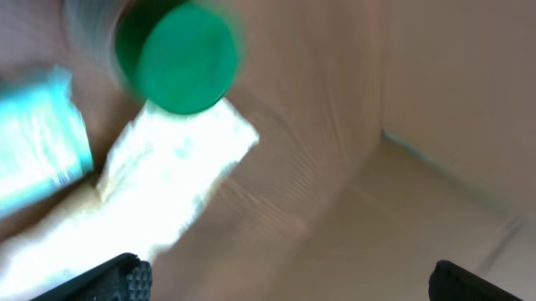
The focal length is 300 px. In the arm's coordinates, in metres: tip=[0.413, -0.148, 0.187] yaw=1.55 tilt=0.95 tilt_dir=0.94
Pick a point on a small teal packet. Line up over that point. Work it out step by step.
Small teal packet: pixel (41, 156)
Spot straight below the gripper: (30, 42)
Offset right in the picture ≈ -0.037 m (as if seen from straight overhead; perspective puts the point's pixel right of the landing spot)
Offset up in the picture ≈ -0.052 m
Picture right, in the arm's axes = (cos(yaw), sin(yaw)) = (cos(1.55), sin(1.55)) = (0.021, 1.000)
Picture up, in the arm's axes = (-sin(yaw), cos(yaw)) = (-1.000, 0.021)
Move = offset right * picture right + offset up * picture up = -0.037 * (0.021, 1.000) + (-0.052) * (-1.000, 0.021) = (0.051, -0.038) m
New position = tip + move = (0.413, -0.148) + (0.051, -0.038) = (0.464, -0.186) m
Distance to move = sqrt(0.051^2 + (-0.038)^2) = 0.064 m
Already lined up (within 0.02 m)? 0.064 >= 0.02, so no
